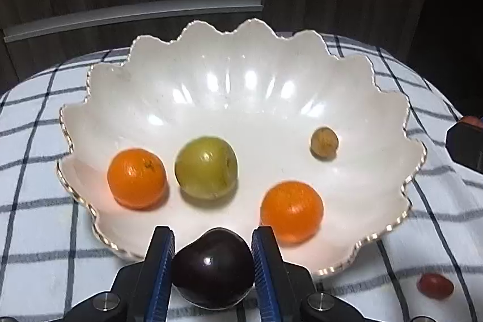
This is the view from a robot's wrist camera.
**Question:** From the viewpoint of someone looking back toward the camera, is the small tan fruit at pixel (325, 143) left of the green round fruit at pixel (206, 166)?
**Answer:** yes

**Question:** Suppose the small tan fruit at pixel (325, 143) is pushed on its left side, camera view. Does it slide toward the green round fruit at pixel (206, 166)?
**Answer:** no

